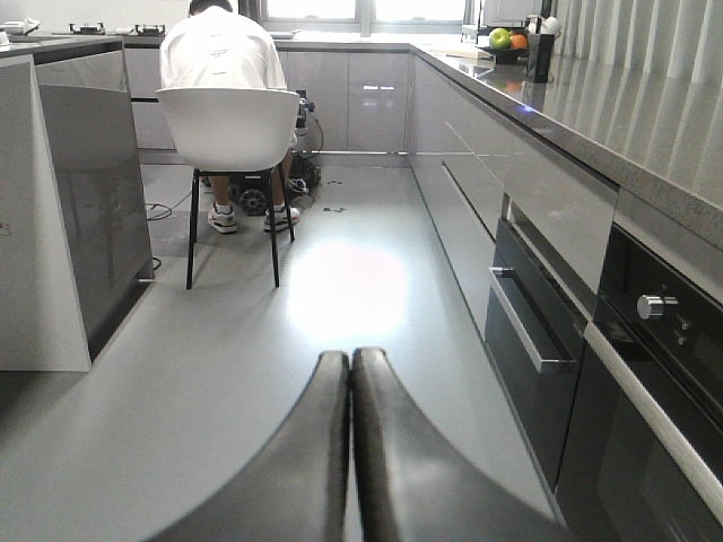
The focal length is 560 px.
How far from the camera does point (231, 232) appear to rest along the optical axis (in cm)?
278.2

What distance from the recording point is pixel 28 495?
1.264 meters

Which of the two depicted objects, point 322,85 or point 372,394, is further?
point 322,85

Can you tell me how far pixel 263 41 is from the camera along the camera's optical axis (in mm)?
2211

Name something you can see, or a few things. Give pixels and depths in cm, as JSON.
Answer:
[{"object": "white chair", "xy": [226, 123], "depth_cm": 203.1}, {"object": "dark grey cabinet", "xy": [96, 215], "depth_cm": 175.3}, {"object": "fruit bowl", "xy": [504, 43], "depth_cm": 217.2}]

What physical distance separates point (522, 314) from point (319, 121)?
2.878 meters

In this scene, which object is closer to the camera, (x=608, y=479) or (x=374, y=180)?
(x=608, y=479)

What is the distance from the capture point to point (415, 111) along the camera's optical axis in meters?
3.504

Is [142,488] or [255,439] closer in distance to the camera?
[142,488]

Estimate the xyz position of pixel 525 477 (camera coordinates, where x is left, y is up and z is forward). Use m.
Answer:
(-0.420, -0.540, 1.326)

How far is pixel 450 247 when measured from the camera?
2332 mm

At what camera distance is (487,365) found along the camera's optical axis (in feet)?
5.699

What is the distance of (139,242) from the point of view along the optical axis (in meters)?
2.127

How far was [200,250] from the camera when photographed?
8.452 feet

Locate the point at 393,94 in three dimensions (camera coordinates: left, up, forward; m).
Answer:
(-0.315, 1.051, 3.817)

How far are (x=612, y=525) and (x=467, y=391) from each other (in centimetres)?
73.7

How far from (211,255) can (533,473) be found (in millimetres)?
1664
